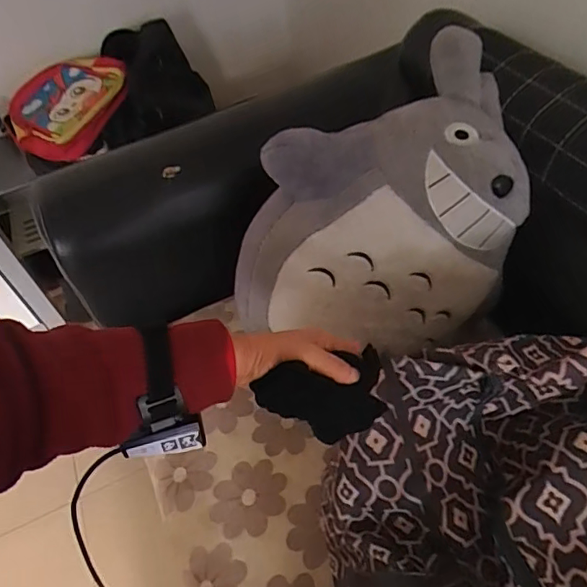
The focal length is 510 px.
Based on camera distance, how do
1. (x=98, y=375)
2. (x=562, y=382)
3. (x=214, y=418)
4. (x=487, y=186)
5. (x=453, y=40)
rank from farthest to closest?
(x=214, y=418), (x=453, y=40), (x=487, y=186), (x=562, y=382), (x=98, y=375)

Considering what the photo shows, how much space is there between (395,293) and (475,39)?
1.253 ft

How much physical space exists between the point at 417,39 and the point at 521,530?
819 mm

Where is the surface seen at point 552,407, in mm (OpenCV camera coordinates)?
(296, 130, 588)

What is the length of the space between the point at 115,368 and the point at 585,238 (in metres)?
0.659

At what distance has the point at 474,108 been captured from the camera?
28.97 inches

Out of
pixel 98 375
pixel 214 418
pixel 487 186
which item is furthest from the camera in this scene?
pixel 214 418

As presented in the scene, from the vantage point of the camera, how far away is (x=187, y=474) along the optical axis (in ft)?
2.856

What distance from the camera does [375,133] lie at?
723mm

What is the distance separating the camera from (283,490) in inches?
32.70

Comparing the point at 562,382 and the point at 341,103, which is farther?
the point at 341,103

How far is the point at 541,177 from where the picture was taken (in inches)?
29.98

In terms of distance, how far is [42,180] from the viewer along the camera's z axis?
1166 millimetres

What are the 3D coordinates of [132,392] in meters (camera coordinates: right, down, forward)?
(-0.127, 0.078, 0.406)

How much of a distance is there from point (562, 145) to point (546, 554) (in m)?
0.524

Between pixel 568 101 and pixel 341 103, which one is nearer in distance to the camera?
pixel 568 101

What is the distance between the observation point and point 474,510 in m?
0.563

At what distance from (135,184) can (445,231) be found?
653mm

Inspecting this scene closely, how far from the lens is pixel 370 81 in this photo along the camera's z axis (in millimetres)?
1014

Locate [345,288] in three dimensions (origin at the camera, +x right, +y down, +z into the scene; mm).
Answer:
(74, -8, 730)

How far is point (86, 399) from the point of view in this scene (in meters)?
0.395

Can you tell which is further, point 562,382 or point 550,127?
point 550,127

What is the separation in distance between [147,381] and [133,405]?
0.90 inches
